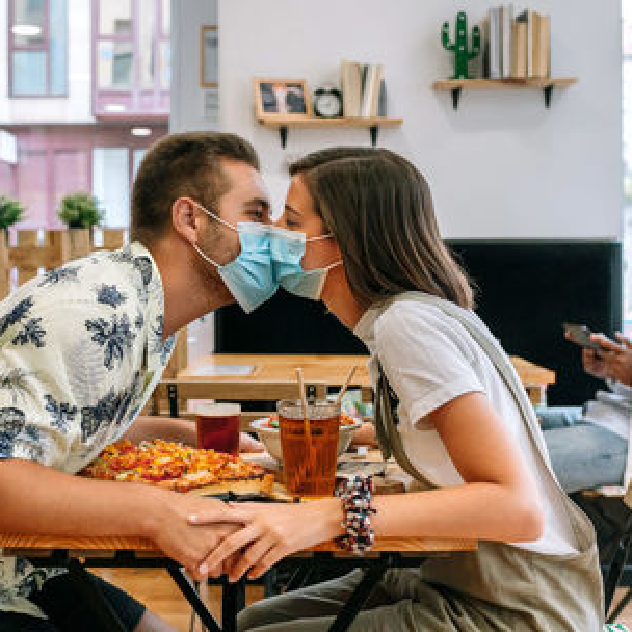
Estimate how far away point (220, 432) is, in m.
1.735
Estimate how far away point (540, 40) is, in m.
4.645
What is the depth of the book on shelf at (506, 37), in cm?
463.3
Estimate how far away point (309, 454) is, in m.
1.421
